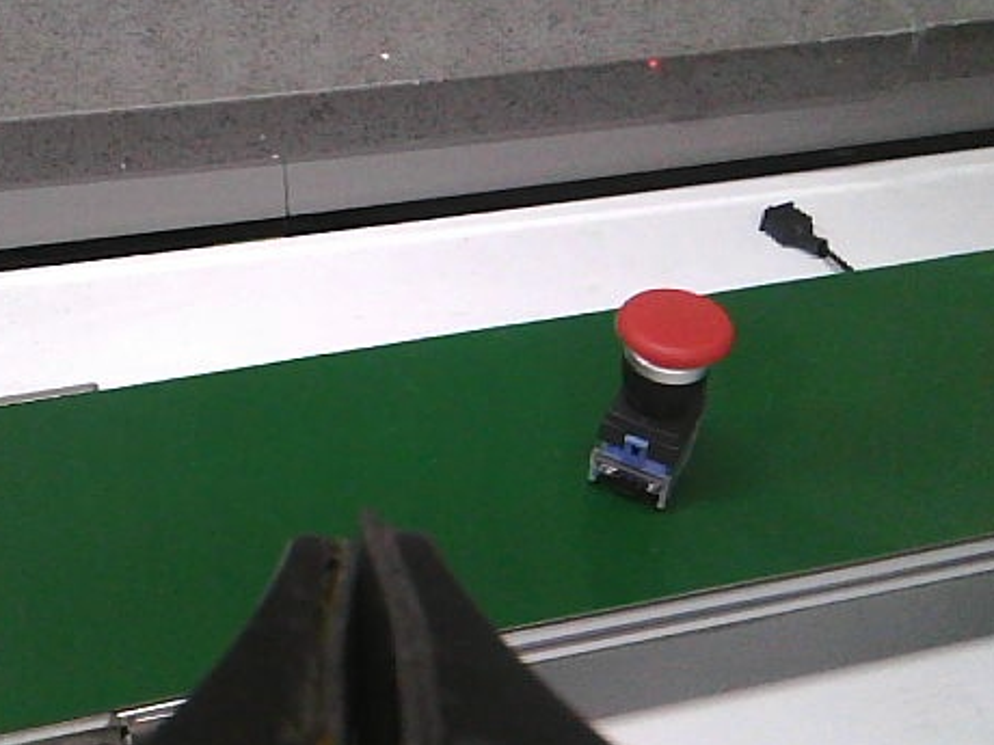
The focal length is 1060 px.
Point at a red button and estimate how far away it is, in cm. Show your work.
Position in the image: (679, 329)
Edges: (619, 329), (733, 329)
Apparent size = 733 - 619 = 114 px
Actual size ≈ 3.6 cm
Distance = focal length × actual size / apparent size = 1060 × 3.6 / 114 = 33.5 cm
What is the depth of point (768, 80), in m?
0.619
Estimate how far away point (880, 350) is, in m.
0.449
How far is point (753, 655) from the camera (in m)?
0.396
